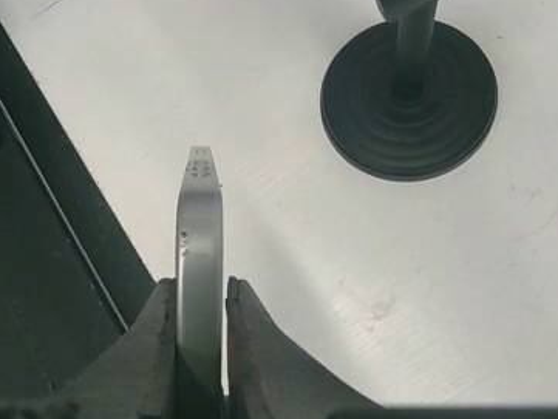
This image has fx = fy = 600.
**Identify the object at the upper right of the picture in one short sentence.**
It is a dark stand with a round, ridged base and an upright post.

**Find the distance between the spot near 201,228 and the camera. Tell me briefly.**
Looks like 10.7 cm.

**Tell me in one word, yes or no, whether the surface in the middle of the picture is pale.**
Yes

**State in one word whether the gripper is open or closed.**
Closed

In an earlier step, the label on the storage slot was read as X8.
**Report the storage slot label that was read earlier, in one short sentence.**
The storage slot label was X8.

